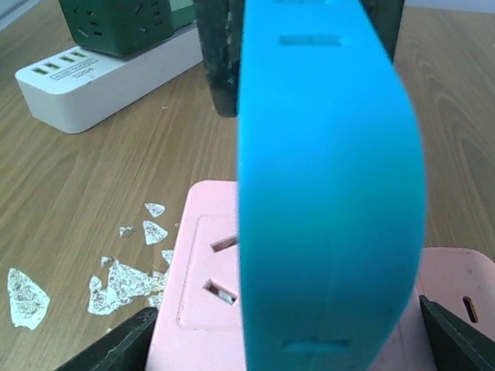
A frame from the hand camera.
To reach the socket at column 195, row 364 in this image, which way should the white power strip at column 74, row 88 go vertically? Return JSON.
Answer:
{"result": "down"}
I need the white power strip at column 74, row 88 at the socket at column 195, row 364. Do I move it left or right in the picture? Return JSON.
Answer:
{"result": "right"}
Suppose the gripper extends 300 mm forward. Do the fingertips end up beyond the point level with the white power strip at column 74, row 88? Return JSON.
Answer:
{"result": true}
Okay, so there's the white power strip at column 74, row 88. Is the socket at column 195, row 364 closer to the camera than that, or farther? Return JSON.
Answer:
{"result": "closer"}
